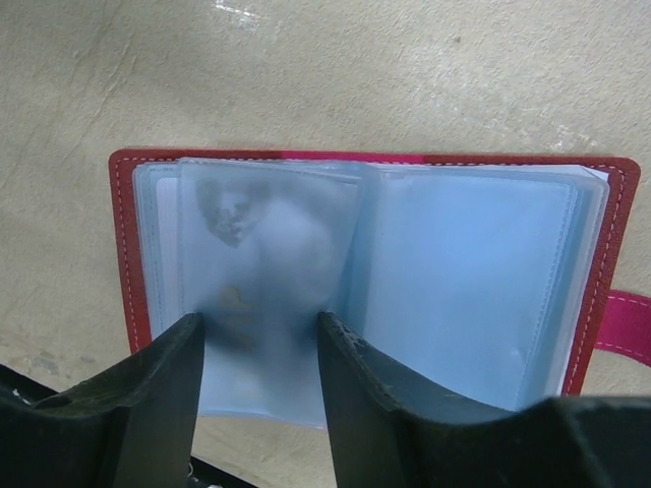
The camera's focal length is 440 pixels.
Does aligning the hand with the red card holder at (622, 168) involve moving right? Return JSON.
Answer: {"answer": true}
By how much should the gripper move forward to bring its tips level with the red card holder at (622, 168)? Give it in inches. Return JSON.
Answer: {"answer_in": 0.8}
